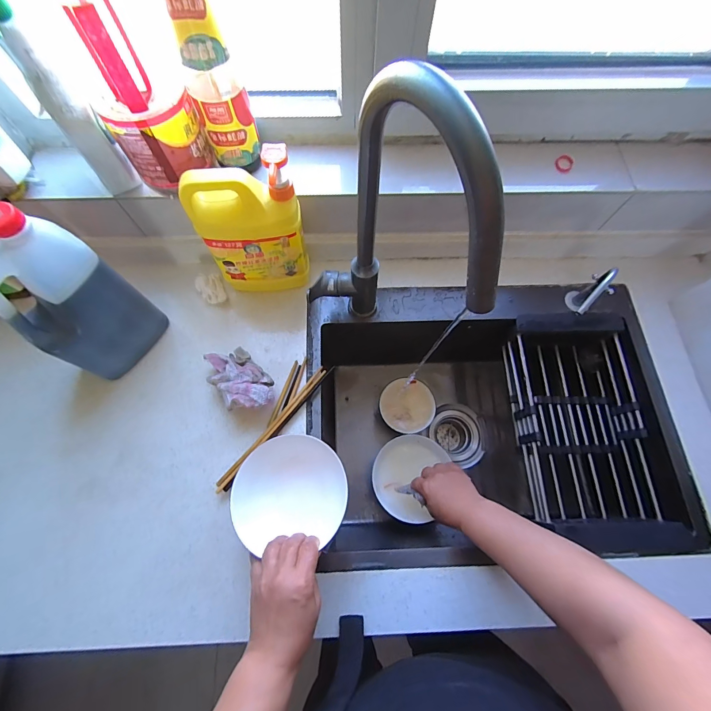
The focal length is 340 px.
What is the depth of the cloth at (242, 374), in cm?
52.9
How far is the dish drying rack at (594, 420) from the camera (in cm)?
58.6
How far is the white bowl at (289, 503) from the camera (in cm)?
44.1
